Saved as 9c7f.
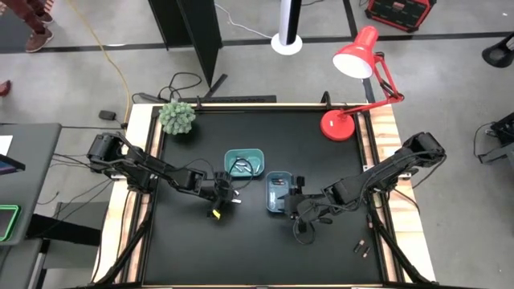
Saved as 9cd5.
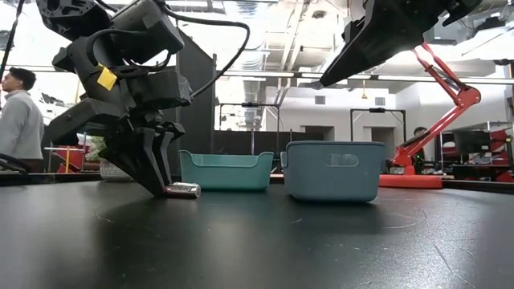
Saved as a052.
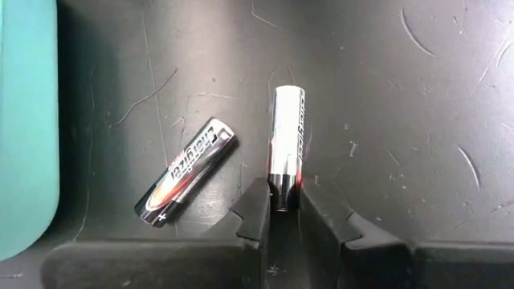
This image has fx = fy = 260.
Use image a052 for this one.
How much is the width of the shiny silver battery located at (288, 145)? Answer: about 1.3cm
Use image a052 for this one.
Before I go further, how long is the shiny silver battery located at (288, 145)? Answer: about 5.1cm
